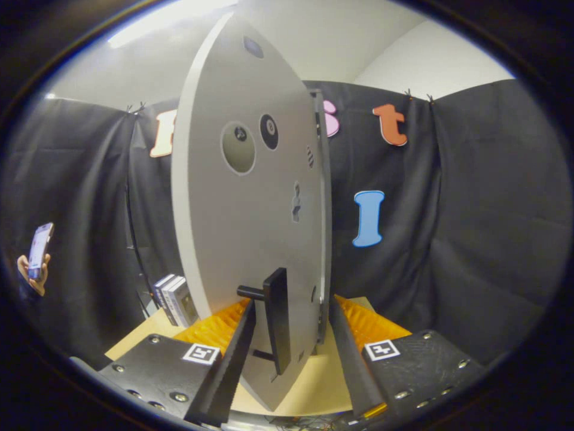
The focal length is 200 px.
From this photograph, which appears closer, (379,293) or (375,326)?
(375,326)

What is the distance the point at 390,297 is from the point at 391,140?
1.01 m

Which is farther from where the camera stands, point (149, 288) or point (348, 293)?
point (348, 293)

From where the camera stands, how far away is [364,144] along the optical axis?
806 mm

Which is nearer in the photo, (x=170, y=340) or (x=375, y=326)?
(x=170, y=340)

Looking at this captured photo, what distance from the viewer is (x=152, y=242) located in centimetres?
73.7

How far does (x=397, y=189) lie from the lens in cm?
84.0

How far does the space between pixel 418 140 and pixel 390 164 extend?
236 millimetres

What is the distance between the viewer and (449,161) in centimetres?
66.3

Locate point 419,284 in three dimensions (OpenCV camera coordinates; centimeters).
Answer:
(80.4, 47.4, 92.2)

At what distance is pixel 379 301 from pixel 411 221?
587mm

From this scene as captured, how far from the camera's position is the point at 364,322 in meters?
0.10

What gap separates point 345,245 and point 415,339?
0.89 meters

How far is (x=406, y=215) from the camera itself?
84.5cm

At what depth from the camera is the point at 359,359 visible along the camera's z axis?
0.205 feet

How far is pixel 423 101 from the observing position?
2.252 feet

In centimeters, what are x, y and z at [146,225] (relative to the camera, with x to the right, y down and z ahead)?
(-63.9, 4.3, 72.3)
